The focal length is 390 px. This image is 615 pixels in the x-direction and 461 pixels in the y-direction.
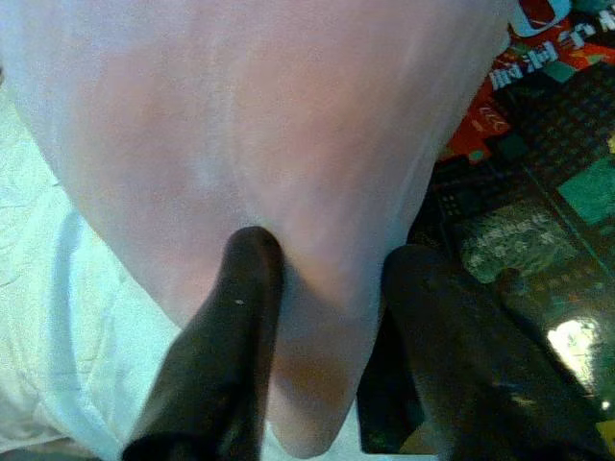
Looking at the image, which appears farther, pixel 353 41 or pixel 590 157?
pixel 590 157

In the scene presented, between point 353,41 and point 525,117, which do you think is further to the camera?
point 525,117

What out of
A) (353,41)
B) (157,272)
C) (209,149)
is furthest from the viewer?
(157,272)

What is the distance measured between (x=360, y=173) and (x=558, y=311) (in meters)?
0.06

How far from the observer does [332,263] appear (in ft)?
0.31

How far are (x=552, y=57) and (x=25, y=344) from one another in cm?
31.1

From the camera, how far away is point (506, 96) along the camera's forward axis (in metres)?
0.12

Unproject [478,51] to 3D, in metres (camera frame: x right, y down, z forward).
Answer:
(0.046, -0.048, 0.106)

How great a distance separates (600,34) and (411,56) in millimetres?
72

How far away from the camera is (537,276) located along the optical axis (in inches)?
4.14

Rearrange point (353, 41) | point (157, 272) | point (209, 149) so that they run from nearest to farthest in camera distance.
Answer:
point (353, 41) < point (209, 149) < point (157, 272)

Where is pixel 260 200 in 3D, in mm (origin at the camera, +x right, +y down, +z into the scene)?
(-11, -7, 95)

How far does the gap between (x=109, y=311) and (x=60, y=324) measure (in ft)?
0.16

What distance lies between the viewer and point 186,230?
0.382 ft

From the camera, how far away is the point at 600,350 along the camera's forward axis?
0.09 meters

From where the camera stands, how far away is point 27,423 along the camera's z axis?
0.24 metres

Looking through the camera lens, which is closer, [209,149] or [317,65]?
[317,65]

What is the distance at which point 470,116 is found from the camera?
11.4cm

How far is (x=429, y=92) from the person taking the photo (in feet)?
0.31

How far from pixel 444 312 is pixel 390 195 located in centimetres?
3.4

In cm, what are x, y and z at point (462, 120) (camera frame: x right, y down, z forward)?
(4.4, -3.1, 11.2)

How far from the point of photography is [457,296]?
75 mm

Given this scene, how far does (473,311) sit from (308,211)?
0.133 feet
